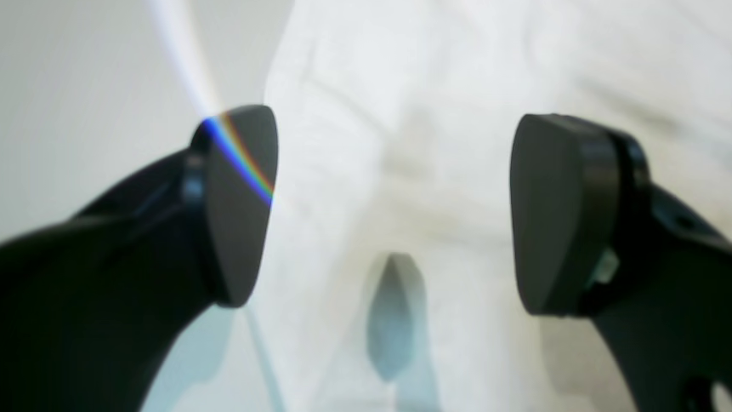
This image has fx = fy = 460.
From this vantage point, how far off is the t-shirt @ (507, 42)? Somewhere near 0.212m.
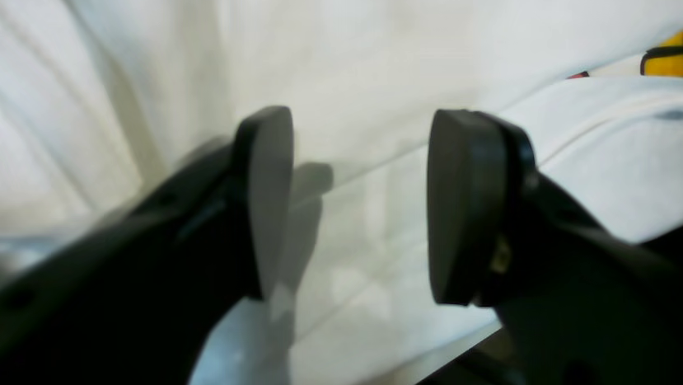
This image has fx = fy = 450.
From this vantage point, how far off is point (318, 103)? Somewhere near 0.173m.
